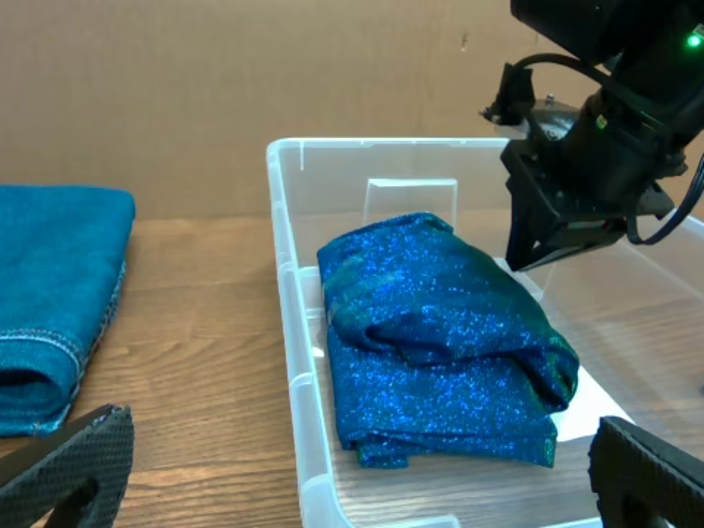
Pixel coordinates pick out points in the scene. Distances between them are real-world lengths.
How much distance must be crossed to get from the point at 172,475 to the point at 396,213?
29.3cm

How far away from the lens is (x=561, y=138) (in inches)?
11.47

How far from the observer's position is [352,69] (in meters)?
0.555

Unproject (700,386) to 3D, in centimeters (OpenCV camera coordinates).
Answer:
(23.8, 8.4, 31.8)

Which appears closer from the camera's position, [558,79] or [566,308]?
[566,308]

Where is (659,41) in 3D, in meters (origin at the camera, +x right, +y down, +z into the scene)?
(0.149, -0.108, 0.226)

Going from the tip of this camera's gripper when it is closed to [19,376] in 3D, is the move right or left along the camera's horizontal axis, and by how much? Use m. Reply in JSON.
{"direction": "left", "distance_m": 0.197}

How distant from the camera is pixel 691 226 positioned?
1.017 feet

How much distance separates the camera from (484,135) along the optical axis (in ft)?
2.067

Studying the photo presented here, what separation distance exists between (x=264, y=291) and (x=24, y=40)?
0.349 m

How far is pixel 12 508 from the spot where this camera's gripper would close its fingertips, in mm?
56

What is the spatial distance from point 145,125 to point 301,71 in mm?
186

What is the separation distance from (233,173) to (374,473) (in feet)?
1.357

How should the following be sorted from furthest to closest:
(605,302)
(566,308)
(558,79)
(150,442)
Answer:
(558,79), (566,308), (605,302), (150,442)

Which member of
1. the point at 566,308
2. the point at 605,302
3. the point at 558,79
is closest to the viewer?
the point at 605,302

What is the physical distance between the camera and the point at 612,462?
86mm

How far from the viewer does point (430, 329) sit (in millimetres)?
290

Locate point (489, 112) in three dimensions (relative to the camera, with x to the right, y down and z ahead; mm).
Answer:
(103, -114, 355)

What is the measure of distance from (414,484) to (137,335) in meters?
0.251

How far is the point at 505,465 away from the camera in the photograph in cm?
29.3

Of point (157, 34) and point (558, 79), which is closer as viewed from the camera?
point (157, 34)

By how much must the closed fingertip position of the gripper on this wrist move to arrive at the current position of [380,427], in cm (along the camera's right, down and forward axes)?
(1.5, 5.4, 16.2)

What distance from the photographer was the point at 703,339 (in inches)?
12.30

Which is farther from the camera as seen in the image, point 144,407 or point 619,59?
point 144,407

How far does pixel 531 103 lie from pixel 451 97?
280 millimetres

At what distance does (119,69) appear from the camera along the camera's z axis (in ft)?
1.661

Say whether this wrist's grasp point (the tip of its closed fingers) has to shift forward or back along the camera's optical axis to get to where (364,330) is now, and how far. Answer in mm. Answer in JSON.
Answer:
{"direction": "forward", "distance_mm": 197}
